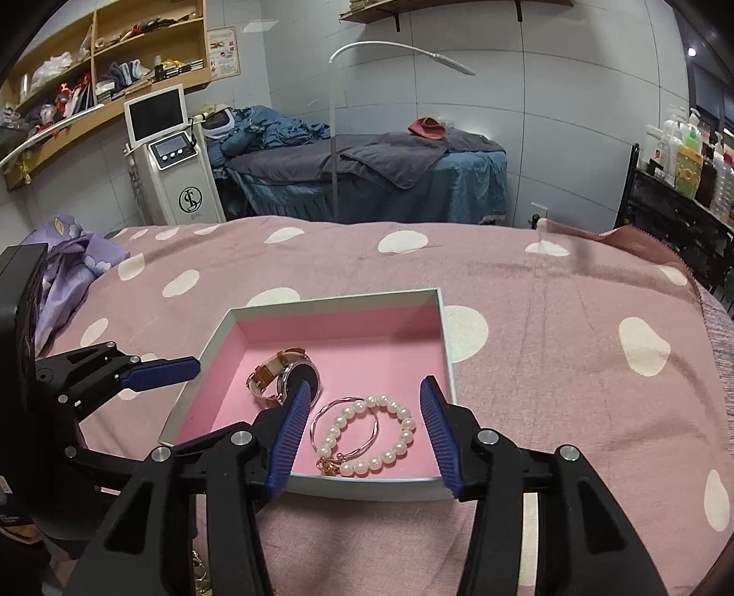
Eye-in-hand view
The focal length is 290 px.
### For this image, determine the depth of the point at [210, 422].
20.2 centimetres

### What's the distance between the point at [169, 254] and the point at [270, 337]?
38.4 centimetres

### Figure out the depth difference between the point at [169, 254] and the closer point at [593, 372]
30.3 centimetres

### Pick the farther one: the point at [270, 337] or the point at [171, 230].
The point at [171, 230]

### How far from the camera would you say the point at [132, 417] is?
19.8 centimetres

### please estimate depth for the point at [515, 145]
100.8 centimetres

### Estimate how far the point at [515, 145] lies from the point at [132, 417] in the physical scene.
144.4 centimetres

